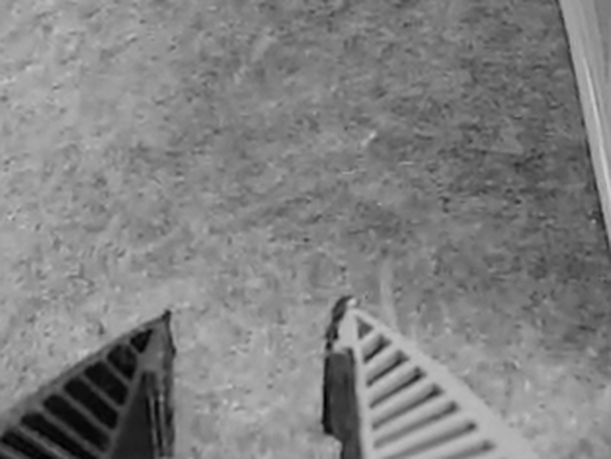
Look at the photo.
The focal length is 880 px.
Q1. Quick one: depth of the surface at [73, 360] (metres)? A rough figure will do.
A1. 0.21 meters

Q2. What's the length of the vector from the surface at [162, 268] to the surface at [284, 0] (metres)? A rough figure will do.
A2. 0.09 meters

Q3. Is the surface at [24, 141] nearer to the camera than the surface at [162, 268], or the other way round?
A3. the surface at [162, 268]

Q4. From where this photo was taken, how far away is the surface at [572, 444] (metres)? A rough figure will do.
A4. 0.18 meters

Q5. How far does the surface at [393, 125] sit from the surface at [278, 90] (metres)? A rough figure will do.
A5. 0.03 meters

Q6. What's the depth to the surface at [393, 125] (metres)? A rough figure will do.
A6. 0.22 meters

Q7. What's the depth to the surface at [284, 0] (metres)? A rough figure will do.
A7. 0.26 meters

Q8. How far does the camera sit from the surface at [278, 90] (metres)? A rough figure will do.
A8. 0.24 meters

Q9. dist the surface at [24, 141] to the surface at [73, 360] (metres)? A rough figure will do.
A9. 0.08 meters

